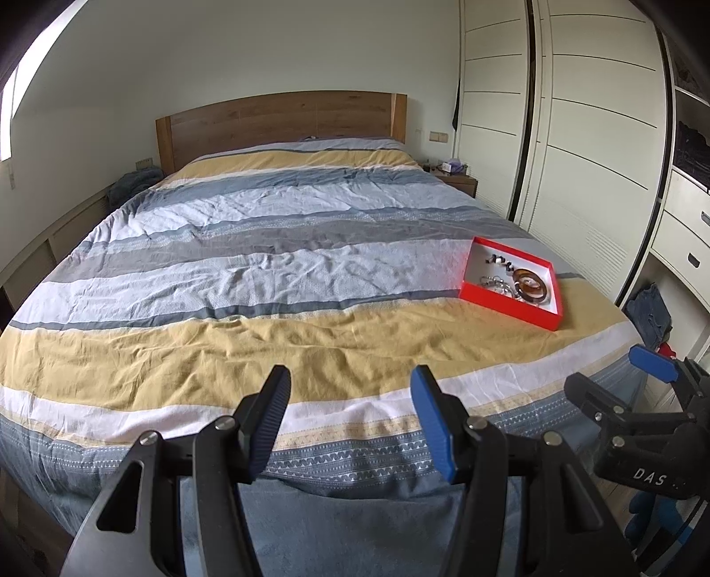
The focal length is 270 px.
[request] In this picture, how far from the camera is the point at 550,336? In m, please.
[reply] approx. 0.380 m
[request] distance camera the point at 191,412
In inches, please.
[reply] approx. 10.3 in
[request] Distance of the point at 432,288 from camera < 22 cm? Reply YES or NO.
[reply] NO
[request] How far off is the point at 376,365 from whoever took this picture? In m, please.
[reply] approx. 0.339 m
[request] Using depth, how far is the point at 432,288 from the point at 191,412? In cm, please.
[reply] approx. 42.8 cm
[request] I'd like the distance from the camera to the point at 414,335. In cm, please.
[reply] approx. 38.4 cm
